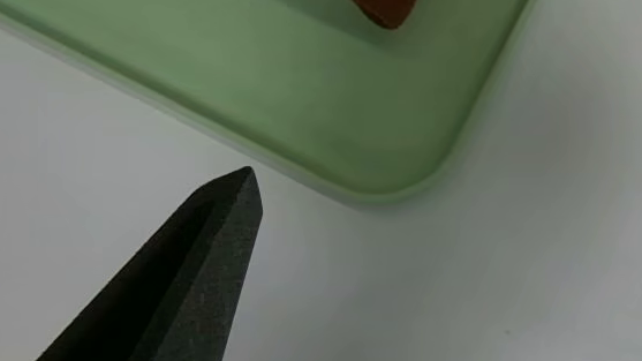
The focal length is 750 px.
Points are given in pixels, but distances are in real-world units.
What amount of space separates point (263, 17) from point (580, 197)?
0.478ft

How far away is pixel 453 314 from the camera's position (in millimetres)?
283

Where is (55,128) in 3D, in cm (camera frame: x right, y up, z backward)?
(-10.3, 2.0, -32.8)

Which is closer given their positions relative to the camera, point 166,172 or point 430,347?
point 430,347

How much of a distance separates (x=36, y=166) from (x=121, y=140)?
0.04 m

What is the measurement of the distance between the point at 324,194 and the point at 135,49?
0.318 ft

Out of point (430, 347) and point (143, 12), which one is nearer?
point (430, 347)

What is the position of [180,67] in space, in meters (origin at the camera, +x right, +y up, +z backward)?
(-0.054, 0.045, -0.320)

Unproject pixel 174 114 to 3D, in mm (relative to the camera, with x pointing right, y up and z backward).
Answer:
(-55, 25, -315)

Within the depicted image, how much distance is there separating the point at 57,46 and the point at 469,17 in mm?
163

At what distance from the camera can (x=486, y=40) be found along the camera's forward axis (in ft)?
0.97

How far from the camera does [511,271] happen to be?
0.28m

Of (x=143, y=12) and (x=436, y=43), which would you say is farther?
(x=143, y=12)

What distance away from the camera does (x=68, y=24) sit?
0.33 metres

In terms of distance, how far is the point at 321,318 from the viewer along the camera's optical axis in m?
0.29

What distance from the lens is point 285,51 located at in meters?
0.31

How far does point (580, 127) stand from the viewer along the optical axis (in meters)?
0.28

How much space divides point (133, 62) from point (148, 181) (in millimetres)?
48

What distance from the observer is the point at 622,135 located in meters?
0.28

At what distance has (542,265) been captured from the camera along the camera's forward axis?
10.95 inches

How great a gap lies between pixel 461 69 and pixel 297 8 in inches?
2.77
